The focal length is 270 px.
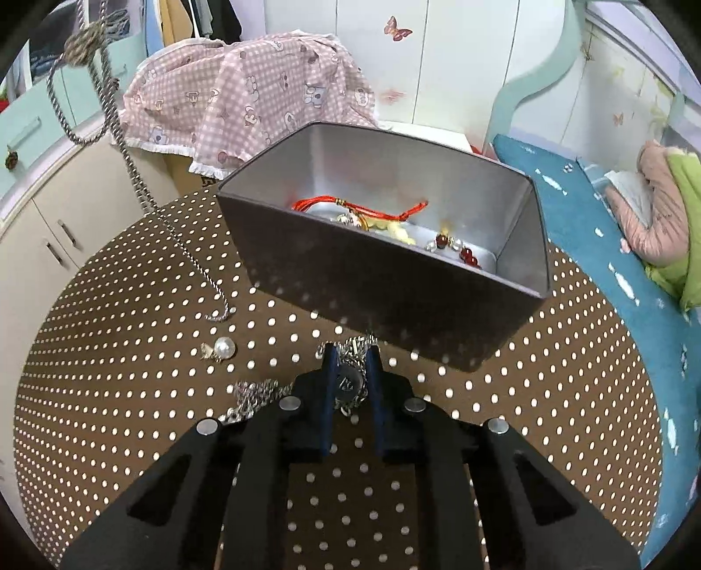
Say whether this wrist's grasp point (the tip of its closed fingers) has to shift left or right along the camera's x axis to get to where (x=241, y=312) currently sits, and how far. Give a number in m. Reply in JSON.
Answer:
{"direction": "left", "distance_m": 0.064}

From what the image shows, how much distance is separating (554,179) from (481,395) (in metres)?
1.16

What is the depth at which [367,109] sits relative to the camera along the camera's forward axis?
91.6 cm

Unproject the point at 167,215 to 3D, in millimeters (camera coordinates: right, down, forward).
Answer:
(-172, -66, 207)

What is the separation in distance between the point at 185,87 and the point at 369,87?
2.289ft

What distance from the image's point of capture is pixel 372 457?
4.02 inches

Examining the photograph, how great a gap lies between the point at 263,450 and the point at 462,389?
0.10 m

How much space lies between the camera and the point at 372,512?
0.09 meters

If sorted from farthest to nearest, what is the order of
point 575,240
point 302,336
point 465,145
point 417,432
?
point 465,145, point 575,240, point 302,336, point 417,432

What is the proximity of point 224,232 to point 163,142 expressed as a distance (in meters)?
0.81

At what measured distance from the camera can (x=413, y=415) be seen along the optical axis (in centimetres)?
7.2

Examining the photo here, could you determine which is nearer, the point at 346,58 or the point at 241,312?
the point at 241,312

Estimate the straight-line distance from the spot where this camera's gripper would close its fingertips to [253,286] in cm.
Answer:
7.6

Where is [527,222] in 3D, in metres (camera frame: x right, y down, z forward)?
(0.091, -0.033, 0.115)

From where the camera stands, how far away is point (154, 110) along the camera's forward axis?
54.4 cm

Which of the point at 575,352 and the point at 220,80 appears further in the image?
the point at 220,80

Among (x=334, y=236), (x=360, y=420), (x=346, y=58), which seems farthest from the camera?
(x=346, y=58)

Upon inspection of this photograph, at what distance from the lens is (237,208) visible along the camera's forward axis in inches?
4.13

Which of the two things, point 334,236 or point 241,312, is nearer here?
point 334,236

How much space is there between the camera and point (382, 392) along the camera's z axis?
0.276 ft

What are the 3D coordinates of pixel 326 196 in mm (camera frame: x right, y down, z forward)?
(-17, -63, 184)

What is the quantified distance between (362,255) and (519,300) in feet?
0.18

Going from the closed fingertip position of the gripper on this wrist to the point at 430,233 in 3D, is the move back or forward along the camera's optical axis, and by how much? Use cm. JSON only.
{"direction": "forward", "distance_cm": 5.3}

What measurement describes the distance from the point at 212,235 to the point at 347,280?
0.446 ft

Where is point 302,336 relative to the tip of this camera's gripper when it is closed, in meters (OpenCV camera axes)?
(-0.026, -0.010, 0.010)

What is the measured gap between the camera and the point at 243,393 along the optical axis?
11.7 centimetres

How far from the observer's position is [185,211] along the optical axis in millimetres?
209
